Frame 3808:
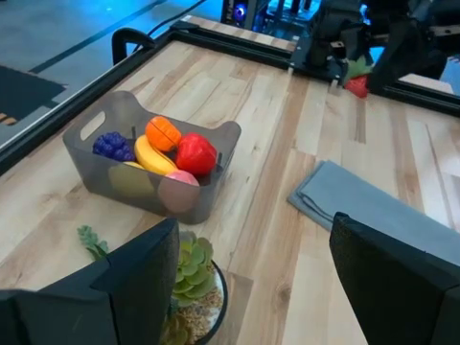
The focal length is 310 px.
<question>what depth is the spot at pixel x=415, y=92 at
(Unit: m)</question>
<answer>It's roughly 0.737 m from the lens.</answer>
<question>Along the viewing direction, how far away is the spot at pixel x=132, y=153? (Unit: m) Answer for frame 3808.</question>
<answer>Depth: 0.429 m.</answer>
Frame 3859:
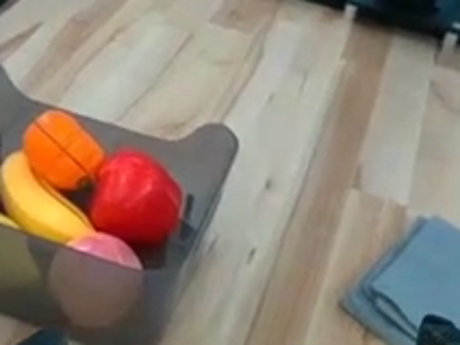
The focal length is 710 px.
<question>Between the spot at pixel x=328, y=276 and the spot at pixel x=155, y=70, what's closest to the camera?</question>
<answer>The spot at pixel x=328, y=276, it seems.</answer>
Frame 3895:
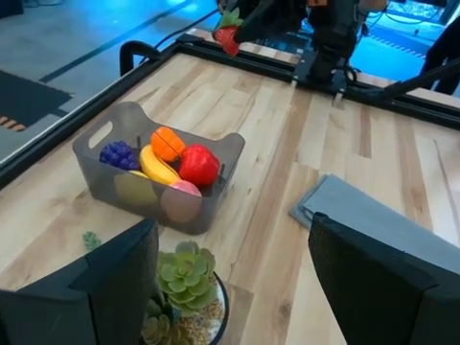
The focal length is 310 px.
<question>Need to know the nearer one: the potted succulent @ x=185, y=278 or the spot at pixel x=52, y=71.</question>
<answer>The potted succulent @ x=185, y=278, it seems.</answer>
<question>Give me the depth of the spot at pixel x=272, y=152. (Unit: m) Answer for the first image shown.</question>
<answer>The depth is 0.526 m.</answer>
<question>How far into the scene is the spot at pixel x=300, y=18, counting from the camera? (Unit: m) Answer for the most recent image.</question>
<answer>It's roughly 0.364 m from the lens.</answer>
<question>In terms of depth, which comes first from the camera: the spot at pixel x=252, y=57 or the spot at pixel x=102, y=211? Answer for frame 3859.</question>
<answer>It's the spot at pixel x=102, y=211.</answer>
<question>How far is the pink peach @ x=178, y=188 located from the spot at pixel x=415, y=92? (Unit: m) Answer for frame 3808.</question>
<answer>Roughly 0.662 m in a straight line.</answer>
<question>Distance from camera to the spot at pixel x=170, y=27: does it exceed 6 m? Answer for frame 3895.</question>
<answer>no</answer>
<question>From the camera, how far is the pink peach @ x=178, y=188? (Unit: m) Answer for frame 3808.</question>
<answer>0.351 m, roughly.</answer>
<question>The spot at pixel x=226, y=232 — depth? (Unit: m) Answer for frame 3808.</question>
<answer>About 0.398 m from the camera.</answer>
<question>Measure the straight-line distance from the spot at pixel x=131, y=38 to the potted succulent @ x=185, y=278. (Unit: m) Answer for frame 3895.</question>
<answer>Straight line: 3.329 m.</answer>
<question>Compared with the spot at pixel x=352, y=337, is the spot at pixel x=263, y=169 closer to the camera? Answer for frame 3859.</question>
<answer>no</answer>
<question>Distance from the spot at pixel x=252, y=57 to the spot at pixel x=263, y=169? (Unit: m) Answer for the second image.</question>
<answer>~0.168 m</answer>
